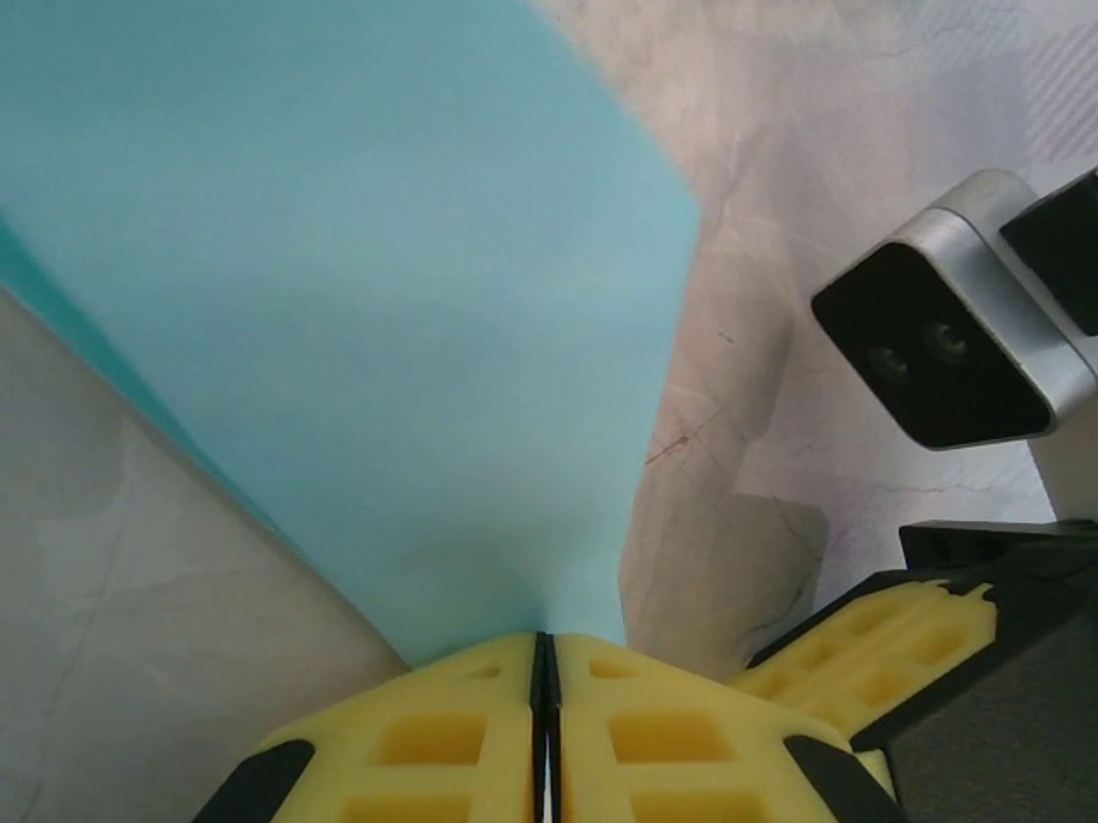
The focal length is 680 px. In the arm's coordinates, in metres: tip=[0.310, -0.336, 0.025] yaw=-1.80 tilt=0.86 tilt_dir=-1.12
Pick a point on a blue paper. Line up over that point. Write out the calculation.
Blue paper: at (371, 247)
Spot straight below the gripper: (516, 658)
Offset right in the picture ≈ -0.025 m
Offset up in the picture ≈ 0.055 m
Picture right, in the arm's axes = (cos(yaw), sin(yaw)) = (cos(-1.80), sin(-1.80)) = (-0.227, -0.974)
Picture up, in the arm's axes = (-sin(yaw), cos(yaw)) = (0.974, -0.227)
Move = offset right · picture right + offset up · picture up = -0.025 · (-0.227, -0.974) + 0.055 · (0.974, -0.227) = (0.059, 0.012) m
Target = tip + move = (0.310, -0.336) + (0.059, 0.012) = (0.369, -0.324) m
Distance to move = √(0.059² + 0.012²) = 0.060 m
Lined up to begin with (within 0.02 m)? 0.060 ≥ 0.02, so no
